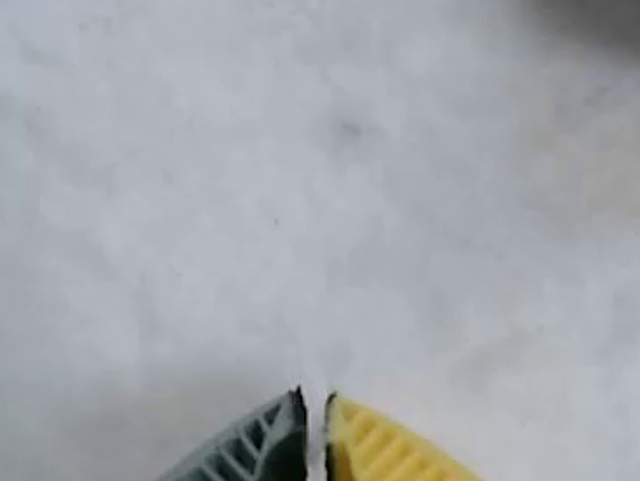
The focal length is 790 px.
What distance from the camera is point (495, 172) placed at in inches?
7.42

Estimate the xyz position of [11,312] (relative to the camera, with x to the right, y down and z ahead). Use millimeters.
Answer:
(-76, 18, 197)

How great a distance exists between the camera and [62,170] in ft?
0.661

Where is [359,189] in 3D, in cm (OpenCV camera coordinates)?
(1.0, -1.2, 19.2)

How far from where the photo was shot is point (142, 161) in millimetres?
199

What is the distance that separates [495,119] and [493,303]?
1.73 inches

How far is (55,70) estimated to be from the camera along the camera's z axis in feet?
0.674

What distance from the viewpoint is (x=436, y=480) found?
0.353 feet

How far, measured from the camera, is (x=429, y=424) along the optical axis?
18.1 centimetres

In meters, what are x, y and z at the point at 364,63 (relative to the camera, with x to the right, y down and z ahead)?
(0.011, -0.043, 0.195)

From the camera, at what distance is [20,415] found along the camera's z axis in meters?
0.194

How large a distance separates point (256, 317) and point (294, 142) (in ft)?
0.143

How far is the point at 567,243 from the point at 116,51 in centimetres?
12.1

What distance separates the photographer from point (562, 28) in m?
0.191

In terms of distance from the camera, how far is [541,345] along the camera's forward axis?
18.2 centimetres

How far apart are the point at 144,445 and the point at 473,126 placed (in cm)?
10.9

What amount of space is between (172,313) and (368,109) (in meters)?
0.069

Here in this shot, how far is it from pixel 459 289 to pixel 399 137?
39 mm
